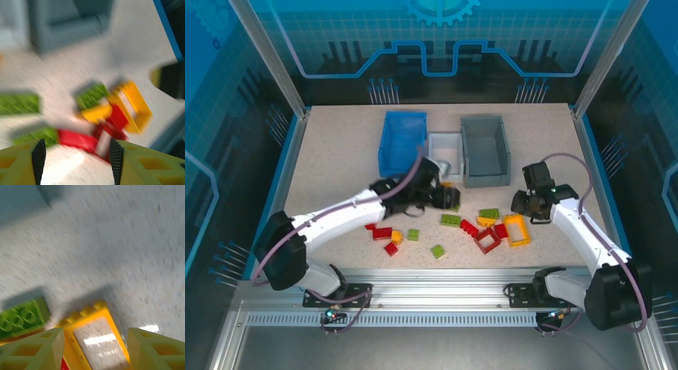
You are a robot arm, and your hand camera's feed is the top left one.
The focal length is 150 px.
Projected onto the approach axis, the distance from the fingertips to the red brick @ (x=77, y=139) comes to 11.1 cm.
